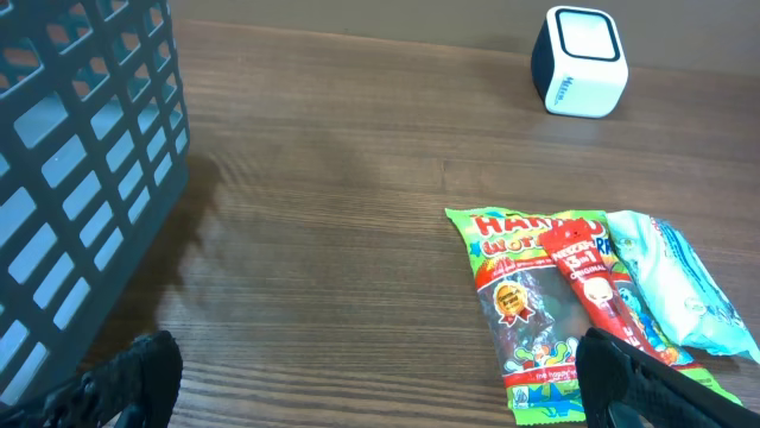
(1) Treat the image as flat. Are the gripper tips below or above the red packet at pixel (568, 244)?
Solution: Below
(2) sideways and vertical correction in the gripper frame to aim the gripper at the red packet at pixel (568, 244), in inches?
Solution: Right 5.3 in / down 2.6 in
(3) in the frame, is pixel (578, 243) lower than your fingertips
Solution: No
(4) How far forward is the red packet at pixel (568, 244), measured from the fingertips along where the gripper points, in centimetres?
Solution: 16.7 cm
